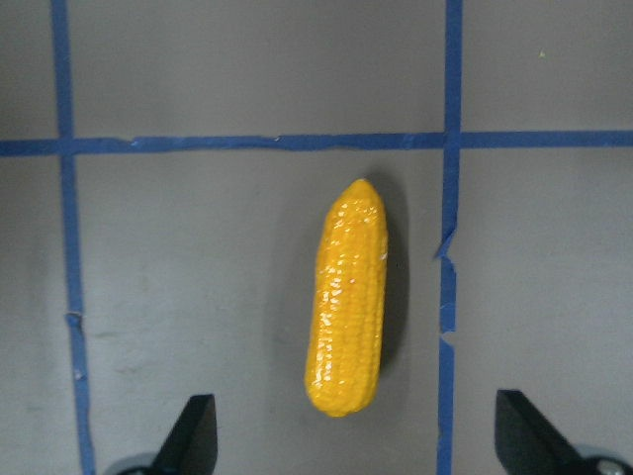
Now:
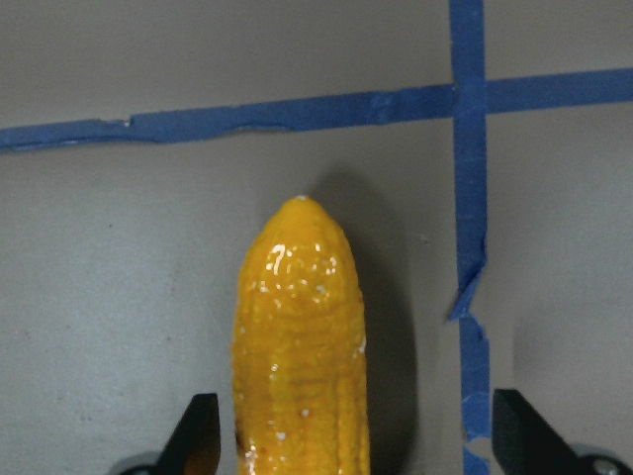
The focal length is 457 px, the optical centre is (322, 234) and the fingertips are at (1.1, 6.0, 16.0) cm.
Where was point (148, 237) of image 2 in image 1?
[279, 199]
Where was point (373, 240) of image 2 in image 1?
[394, 210]
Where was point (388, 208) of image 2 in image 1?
[405, 193]
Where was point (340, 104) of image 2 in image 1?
[387, 137]
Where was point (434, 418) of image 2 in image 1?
[420, 318]
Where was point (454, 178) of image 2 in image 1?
[442, 181]
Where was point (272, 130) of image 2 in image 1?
[351, 148]
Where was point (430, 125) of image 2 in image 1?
[431, 152]
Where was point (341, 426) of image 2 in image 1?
[369, 292]
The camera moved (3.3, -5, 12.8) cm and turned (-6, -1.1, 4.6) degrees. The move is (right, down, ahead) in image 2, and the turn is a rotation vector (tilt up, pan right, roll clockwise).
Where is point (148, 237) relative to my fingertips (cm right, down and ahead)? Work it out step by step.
In image 1: (279, 199)
Lens distortion: small
Corrected for the turn = (279, 199) rotated by (6, 1.1, -4.6) degrees = (283, 154)
Shift in x = 283 - 148 = 135 px
Pixels from centre = 283 - 322 = -39 px
Depth = (focal length * move right - pixels from centre * move ahead) / shift = (457 * 3.3 - (-39) * 12.8) / 135 = (1508.1 - (-499.2)) / 135 = 2007.3 / 135 = 14.9 cm
Right of the camera = (x - centre x) * depth / focal length = (148 - 322) * 14.9 / 457 = -5.7 cm
Down from the camera = (y - centre y) * depth / focal length = (237 - 234) * 14.9 / 457 = 0.1 cm
Offset = (right, down, depth) - fingertips = (-5.7, 0.1, 14.9) - (1.1, 6.0, 16.0) = (-6.8, -5.9, -1.1) cm
Would closing now pinch that exact spot? no
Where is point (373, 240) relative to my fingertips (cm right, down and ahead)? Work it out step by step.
In image 1: (394, 210)
Lens distortion: small
Corrected for the turn = (394, 210) rotated by (6, 1.1, -4.6) degrees = (400, 155)
Shift in y = 155 - 240 = -85 px
Pixels from centre = 155 - 234 = -79 px
Depth = (focal length * move down - pixels from centre * move ahead) / shift = (457 * (-5) - (-79) * 12.8) / (-85) = (-2285 - (-1011.2)) / (-85) = -1273.8 / (-85) = 15.0 cm
Right of the camera = (x - centre x) * depth / focal length = (373 - 322) * 15.0 / 457 = 1.7 cm
Down from the camera = (y - centre y) * depth / focal length = (240 - 234) * 15.0 / 457 = 0.2 cm
Offset = (right, down, depth) - fingertips = (1.7, 0.2, 15.0) - (1.1, 6.0, 16.0) = (0.6, -5.8, -1.0) cm
Would closing now pinch that exact spot? no
